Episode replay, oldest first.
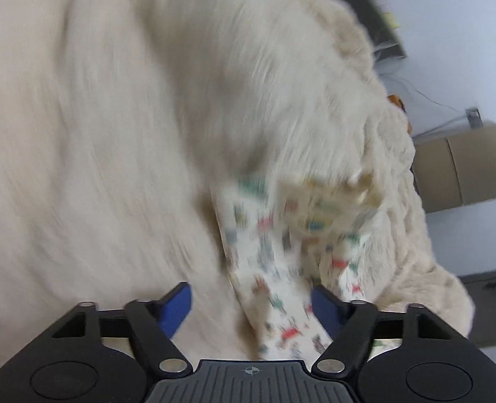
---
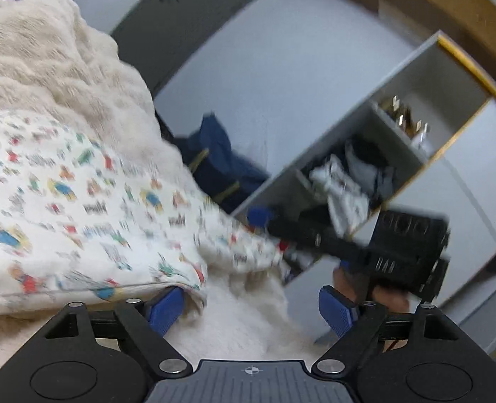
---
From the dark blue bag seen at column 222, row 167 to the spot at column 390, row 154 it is 0.981 m.
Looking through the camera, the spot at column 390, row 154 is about 1.409 m away.
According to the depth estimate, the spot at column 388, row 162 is 1.402 m from the camera.
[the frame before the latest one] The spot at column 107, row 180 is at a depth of 0.151 m.
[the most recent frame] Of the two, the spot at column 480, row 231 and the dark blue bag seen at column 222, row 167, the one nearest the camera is the spot at column 480, row 231.
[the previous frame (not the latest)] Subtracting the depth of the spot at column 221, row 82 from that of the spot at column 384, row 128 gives 0.464 m.
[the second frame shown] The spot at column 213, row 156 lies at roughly 1.397 m from the camera.
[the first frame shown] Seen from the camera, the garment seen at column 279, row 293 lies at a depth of 0.219 m.
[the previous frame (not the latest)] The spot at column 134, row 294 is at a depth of 0.144 m.
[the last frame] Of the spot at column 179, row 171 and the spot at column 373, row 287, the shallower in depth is the spot at column 373, row 287.
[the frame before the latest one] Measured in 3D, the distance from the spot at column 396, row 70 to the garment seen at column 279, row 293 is 1.731 m.
